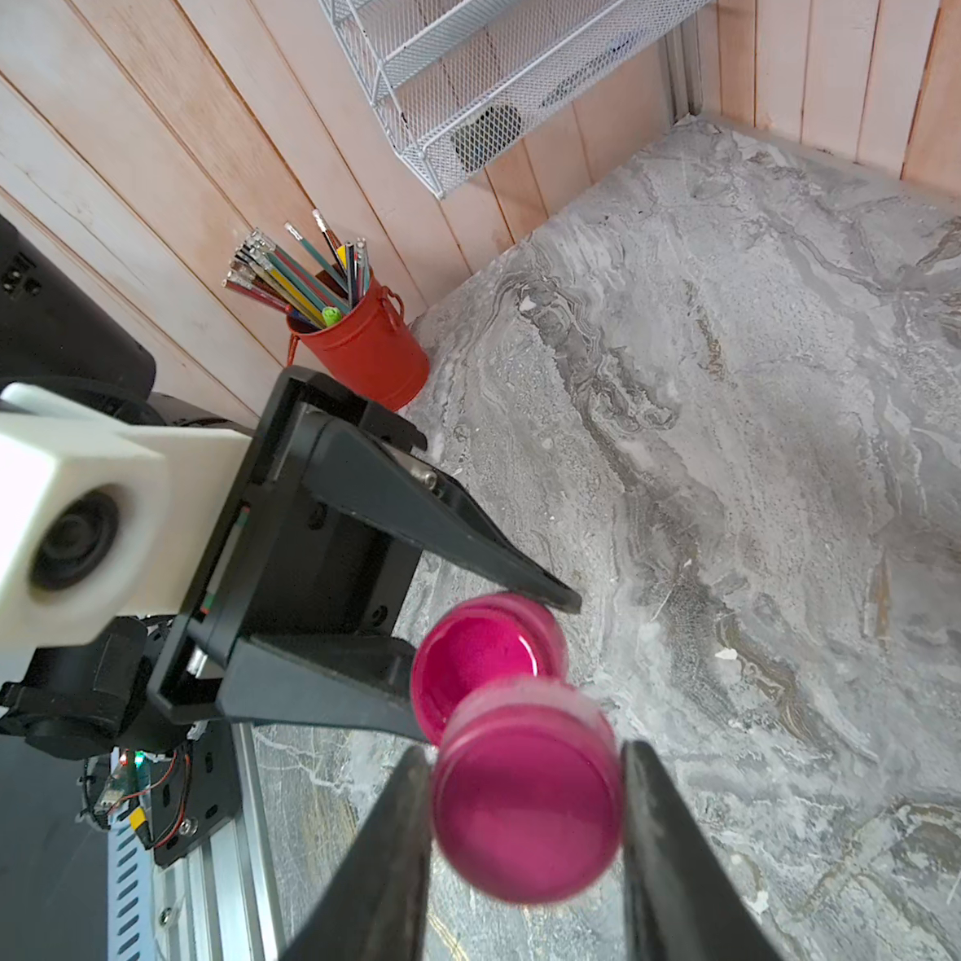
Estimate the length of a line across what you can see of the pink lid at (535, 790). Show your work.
Actual size: about 2.9 cm
Endpoints: (432, 790), (620, 790)
Size in the image = 620 - 432 = 188 px
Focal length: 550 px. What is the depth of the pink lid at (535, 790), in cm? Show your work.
Distance = focal length * actual size / size in the image = 550 * 2.9 / 188 = 8.5 cm
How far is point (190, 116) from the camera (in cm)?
50.3
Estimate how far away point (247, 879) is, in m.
0.381
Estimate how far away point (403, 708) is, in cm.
14.2
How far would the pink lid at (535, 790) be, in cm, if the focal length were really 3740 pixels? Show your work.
Distance = focal length * actual size / size in the image = 3740 * 2.9 / 188 = 57.7 cm
